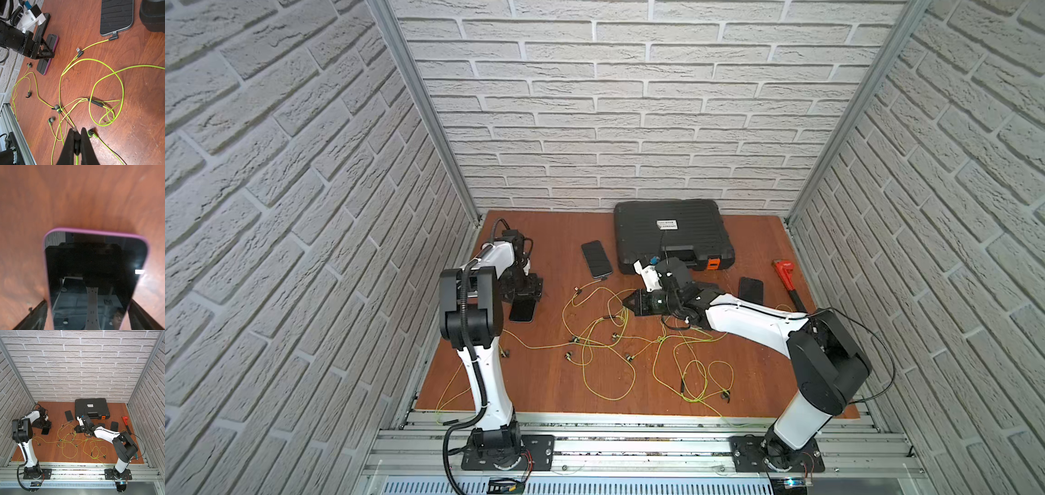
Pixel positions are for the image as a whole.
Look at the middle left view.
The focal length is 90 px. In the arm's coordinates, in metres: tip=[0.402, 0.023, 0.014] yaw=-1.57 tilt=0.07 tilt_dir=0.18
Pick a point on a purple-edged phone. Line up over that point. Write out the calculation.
Purple-edged phone: pixel (93, 265)
Where the gripper would land: (88, 302)
Offset right in the image ≈ 0.005 m
Offset up in the image ≈ 0.044 m
Image right, in the arm's axes = (cos(yaw), sin(yaw)) = (cos(-1.57), sin(-1.57)) = (0.001, -1.000)
Image up, in the arm's axes = (-sin(yaw), cos(yaw)) = (1.000, 0.001)
Move = offset right * image right + offset up * image up = 0.005 * (0.001, -1.000) + 0.044 * (1.000, 0.001) = (0.044, -0.005) m
New position = tip + move = (0.402, 0.023) + (0.044, -0.005) = (0.446, 0.018) m
Length of the move = sqrt(0.044^2 + (-0.005)^2) = 0.044 m
Lined up already (within 0.02 m)? 0.044 >= 0.02, so no
